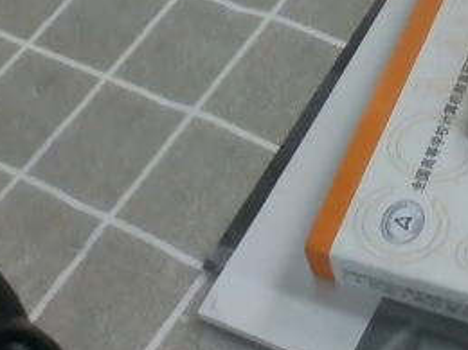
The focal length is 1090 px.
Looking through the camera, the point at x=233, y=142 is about 14.0 inches away.
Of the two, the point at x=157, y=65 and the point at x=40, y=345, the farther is the point at x=157, y=65.
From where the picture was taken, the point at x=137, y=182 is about 13.9 inches away.
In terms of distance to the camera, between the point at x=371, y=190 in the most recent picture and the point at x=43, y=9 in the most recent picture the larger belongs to the point at x=43, y=9 in the most recent picture.
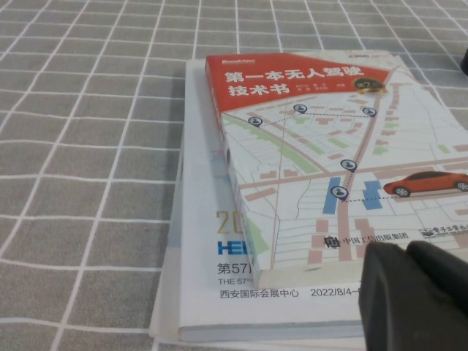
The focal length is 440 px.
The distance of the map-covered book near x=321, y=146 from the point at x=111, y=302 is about 6.6 inches.
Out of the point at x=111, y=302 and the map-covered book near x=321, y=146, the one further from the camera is the map-covered book near x=321, y=146.
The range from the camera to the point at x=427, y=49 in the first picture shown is 13.2 inches.
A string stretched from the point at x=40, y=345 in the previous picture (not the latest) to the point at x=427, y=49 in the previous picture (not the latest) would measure 7.7 inches.
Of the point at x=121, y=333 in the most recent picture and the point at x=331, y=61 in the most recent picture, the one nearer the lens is the point at x=121, y=333 in the most recent picture.
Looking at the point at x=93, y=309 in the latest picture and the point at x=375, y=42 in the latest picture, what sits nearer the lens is the point at x=93, y=309 in the latest picture.
